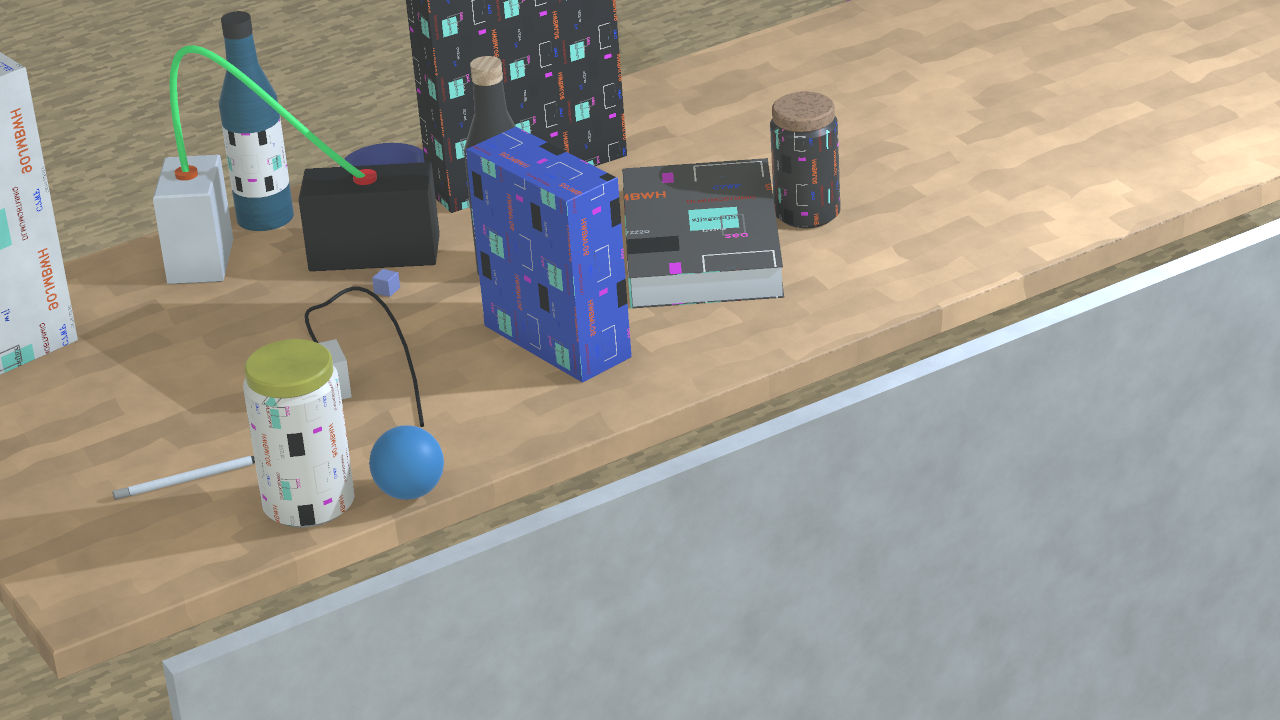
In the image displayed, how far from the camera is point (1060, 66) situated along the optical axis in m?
3.392

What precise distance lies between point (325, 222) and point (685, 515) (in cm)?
78.5

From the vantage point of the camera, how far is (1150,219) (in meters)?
3.098

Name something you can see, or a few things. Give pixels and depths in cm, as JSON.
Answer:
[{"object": "jar", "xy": [805, 159], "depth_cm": 307.8}, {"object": "cube", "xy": [386, 282], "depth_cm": 305.6}]

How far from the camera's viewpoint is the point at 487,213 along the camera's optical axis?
2917 mm

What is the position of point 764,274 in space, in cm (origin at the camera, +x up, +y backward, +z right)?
(8.4, -300.3, 12.2)

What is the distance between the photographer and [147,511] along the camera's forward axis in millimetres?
2774

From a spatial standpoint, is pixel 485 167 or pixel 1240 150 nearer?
pixel 485 167

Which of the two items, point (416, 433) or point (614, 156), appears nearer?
point (416, 433)

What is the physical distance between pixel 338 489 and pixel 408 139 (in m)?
2.118

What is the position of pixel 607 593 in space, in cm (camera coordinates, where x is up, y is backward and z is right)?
(-18.4, -242.5, -2.6)

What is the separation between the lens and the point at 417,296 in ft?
10.048

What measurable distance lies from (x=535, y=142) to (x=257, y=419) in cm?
41.3

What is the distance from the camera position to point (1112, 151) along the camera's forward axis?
10.570ft

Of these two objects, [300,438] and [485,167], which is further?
[485,167]

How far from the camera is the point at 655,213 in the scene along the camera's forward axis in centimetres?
310.1

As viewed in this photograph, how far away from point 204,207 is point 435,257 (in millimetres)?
237

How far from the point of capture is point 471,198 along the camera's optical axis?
292.8 centimetres
